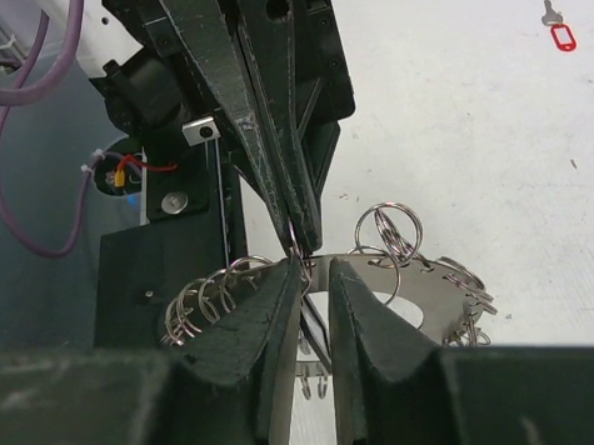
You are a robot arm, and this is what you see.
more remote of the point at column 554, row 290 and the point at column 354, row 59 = point at column 354, row 59
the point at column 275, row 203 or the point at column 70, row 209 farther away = point at column 70, row 209
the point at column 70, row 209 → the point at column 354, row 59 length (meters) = 0.391
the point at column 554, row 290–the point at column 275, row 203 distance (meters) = 0.358
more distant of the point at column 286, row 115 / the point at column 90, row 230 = point at column 90, row 230
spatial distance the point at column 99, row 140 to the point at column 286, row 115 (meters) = 0.537
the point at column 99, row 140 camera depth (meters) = 0.633
